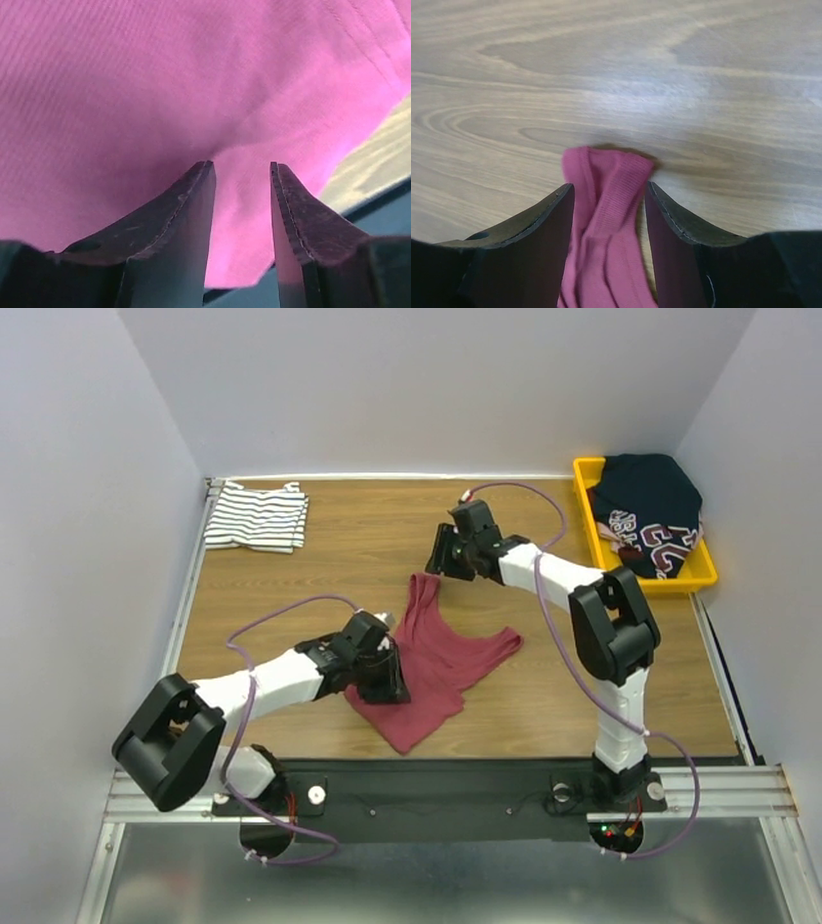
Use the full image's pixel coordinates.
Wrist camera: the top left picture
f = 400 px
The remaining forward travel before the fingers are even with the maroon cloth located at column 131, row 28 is 10 millimetres.
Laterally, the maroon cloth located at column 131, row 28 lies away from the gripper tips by 29 millimetres left.
